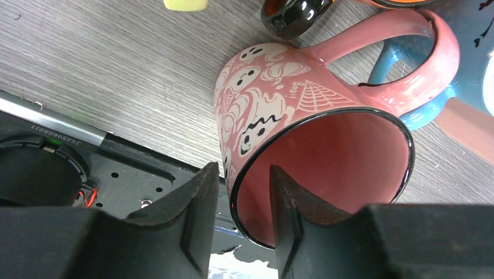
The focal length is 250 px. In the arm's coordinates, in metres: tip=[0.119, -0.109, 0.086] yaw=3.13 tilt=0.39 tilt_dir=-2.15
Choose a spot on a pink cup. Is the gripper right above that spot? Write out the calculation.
Pink cup: pixel (321, 133)
Going straight down, the gripper lands at: (242, 171)
Offset right in the image: about 0.057 m
Offset up in the image: about 0.011 m
Image right, in the arm's axes = (cos(yaw), sin(yaw)) = (cos(3.13), sin(3.13)) = (-1.000, 0.012)
Image up, in the arm's axes = (-sin(yaw), cos(yaw)) = (-0.012, -1.000)
Move = offset right * image right + offset up * image up = 0.057 * (-1.000, 0.012) + 0.011 * (-0.012, -1.000) = (-0.057, -0.010) m
Target = tip + move = (0.119, -0.109) + (-0.057, -0.010) = (0.062, -0.119) m
Distance to move = sqrt((-0.057)^2 + (-0.010)^2) = 0.058 m
Lined up (within 0.02 m)? 0.058 >= 0.02, so no
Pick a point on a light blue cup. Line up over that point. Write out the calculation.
Light blue cup: pixel (467, 14)
Going straight down, the gripper lands at: (242, 171)
Offset right in the image: about 0.106 m
Offset up in the image: about 0.083 m
Image right, in the arm's axes = (cos(yaw), sin(yaw)) = (cos(3.13), sin(3.13)) = (-1.000, 0.012)
Image up, in the arm's axes = (-sin(yaw), cos(yaw)) = (-0.012, -1.000)
Move = offset right * image right + offset up * image up = 0.106 * (-1.000, 0.012) + 0.083 * (-0.012, -1.000) = (-0.107, -0.082) m
Target = tip + move = (0.119, -0.109) + (-0.107, -0.082) = (0.012, -0.191) m
Distance to move = sqrt((-0.107)^2 + (-0.082)^2) = 0.135 m
Lined up to begin with (within 0.02 m)? 0.135 >= 0.02, so no
